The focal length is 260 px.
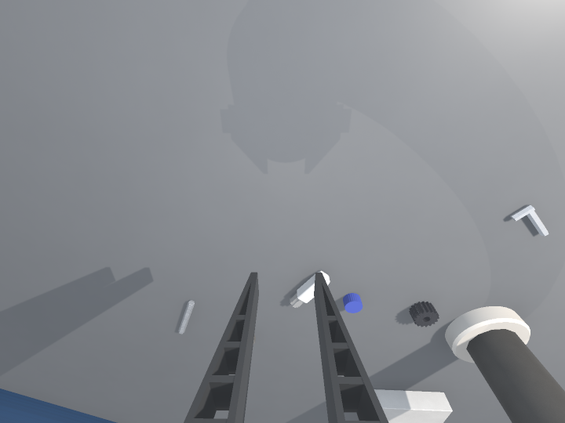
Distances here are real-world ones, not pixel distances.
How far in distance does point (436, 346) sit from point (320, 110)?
1.174 feet

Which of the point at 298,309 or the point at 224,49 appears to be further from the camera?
the point at 298,309

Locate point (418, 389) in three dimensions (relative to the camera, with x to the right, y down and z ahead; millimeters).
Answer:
(218, 286, 412)

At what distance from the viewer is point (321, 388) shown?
41.5 centimetres

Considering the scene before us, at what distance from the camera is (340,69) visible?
19.1cm

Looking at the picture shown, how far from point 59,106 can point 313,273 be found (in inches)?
10.96

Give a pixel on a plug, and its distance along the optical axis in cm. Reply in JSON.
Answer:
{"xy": [306, 291], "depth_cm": 28.7}

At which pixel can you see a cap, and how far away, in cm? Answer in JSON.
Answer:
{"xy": [352, 303], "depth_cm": 29.8}

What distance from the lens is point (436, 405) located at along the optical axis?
397 mm

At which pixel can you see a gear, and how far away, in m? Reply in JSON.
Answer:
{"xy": [424, 314], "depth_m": 0.301}

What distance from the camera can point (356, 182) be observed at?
235mm

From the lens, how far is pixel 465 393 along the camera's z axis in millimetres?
416

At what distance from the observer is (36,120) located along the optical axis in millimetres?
212

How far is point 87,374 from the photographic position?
0.406 meters

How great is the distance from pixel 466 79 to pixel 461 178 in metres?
0.083

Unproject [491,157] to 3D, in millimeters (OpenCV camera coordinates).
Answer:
(180, -47, 222)

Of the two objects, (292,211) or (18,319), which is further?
(18,319)

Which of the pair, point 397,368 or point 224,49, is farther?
point 397,368

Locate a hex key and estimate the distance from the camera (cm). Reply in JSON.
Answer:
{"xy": [532, 218], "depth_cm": 24.5}

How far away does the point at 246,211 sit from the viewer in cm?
25.3
